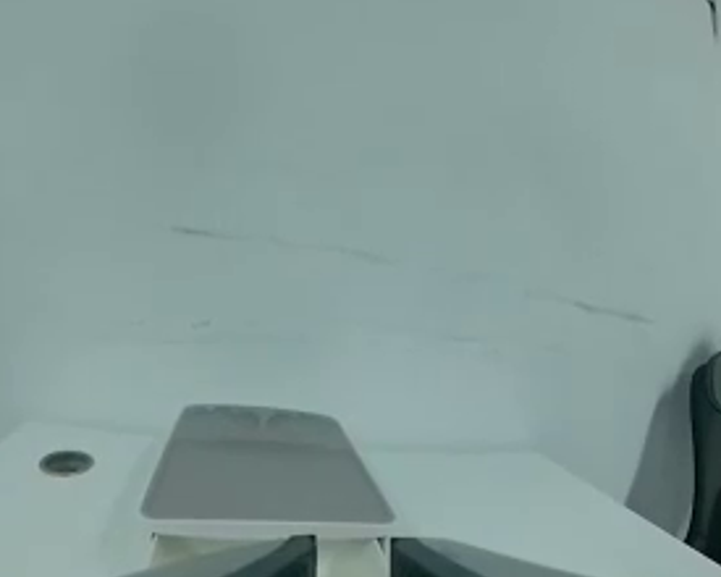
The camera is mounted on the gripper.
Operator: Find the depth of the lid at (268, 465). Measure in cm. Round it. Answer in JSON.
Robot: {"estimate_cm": 34}
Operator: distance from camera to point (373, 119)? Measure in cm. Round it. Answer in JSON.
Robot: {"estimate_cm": 62}
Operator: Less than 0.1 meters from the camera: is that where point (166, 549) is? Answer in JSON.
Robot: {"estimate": false}
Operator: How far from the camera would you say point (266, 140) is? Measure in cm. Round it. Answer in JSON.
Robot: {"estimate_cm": 57}
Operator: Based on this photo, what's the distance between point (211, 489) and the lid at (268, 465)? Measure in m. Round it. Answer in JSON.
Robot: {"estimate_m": 0.07}
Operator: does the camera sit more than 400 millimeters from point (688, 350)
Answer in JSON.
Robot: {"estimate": true}
